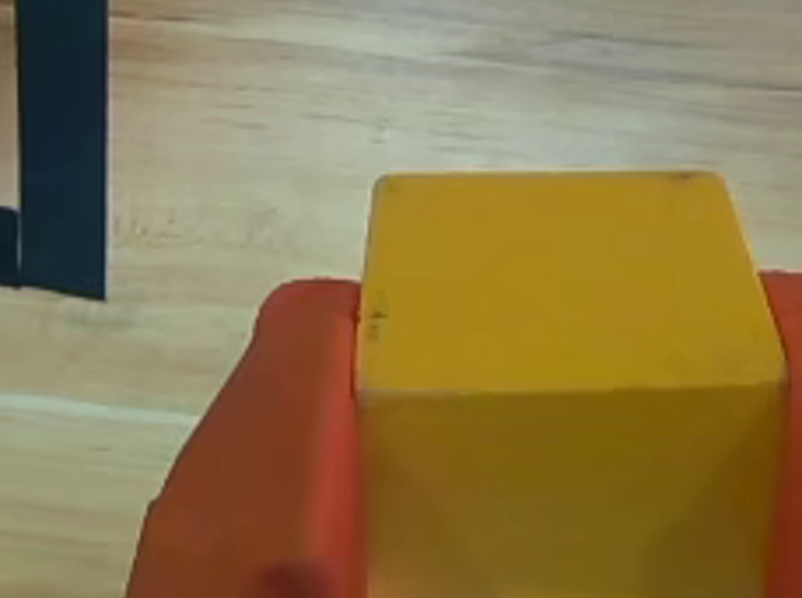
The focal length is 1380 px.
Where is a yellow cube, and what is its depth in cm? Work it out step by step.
Pixel: (576, 379)
Edge pixels: (362, 417), (782, 417)
Size in the image = 782 - 362 = 420 px
True size: about 3.8 cm
Distance from the camera = focal length * true size / size in the image = 1380 * 3.8 / 420 = 12.5 cm
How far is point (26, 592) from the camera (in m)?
0.351
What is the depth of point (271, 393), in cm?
12.0
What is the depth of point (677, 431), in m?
0.126
